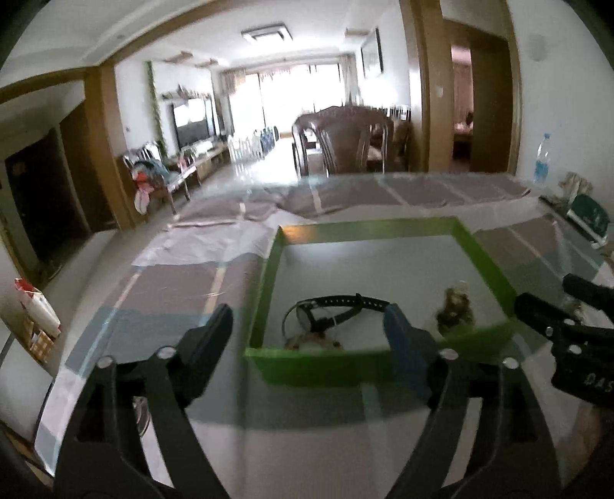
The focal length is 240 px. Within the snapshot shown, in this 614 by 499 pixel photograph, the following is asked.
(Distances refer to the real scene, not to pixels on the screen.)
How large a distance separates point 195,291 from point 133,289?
15.2cm

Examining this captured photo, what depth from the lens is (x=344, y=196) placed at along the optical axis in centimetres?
58.8

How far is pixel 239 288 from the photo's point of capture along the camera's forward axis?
33.6cm

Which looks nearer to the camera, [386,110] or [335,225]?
[335,225]

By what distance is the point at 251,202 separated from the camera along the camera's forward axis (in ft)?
1.998

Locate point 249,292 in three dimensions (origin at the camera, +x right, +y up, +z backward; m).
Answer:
(-0.083, -0.071, -0.328)

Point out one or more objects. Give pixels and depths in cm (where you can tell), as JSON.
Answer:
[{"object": "perforated strap", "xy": [337, 301], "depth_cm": 27.9}, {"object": "clear plastic water bottle", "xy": [542, 161]}, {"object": "small pale trinket", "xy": [313, 342], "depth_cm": 24.6}, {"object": "shallow square tray", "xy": [484, 261], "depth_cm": 24.0}]

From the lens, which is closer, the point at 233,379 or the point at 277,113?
the point at 233,379

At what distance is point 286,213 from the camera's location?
0.510 meters

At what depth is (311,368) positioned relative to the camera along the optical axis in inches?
7.01

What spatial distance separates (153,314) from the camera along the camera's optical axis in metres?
0.302

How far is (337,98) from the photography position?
4904 mm

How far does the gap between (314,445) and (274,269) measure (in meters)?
0.209

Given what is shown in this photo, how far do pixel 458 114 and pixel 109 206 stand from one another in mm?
7126

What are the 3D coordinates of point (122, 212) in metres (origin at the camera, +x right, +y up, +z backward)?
(-2.511, 0.415, -2.458)

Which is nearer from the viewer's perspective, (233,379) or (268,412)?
(268,412)

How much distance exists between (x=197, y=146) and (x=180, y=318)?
178.12 inches

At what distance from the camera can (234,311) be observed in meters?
0.298
